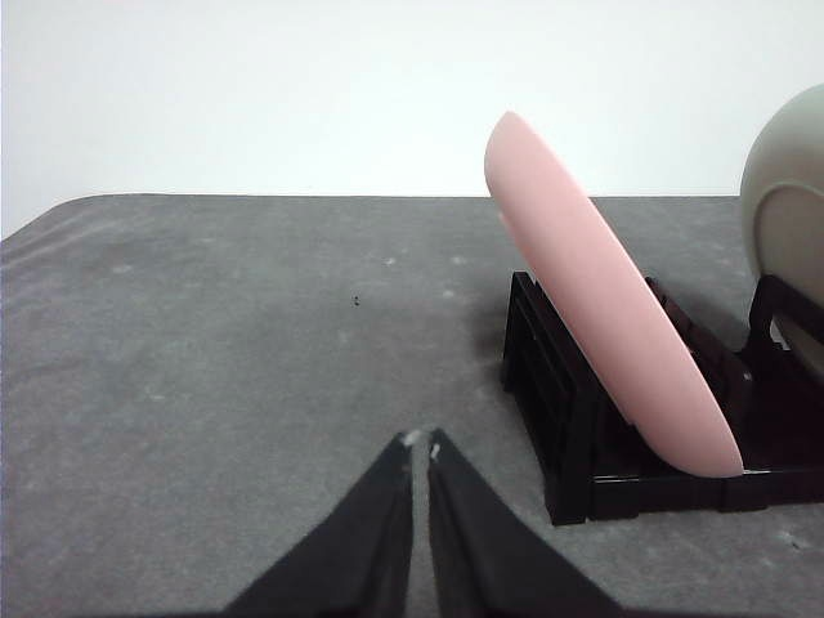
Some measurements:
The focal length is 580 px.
Query: How far off are the gripper fingertips from the pink plate at <634, 348> (m)? Roughly is fine. Digits only.
Result: 0.11
Query: Tell me the horizontal and vertical moves to align the end effector with the black rack at <601, 470>. Report lengths in m. Roughly is fine.
Result: right by 0.08 / down by 0.10
Query: Tell me the along-axis distance from the gripper's tips to the black rack at <601, 470>. Report lengths in m. Roughly is fine. Digits only.
Result: 0.13
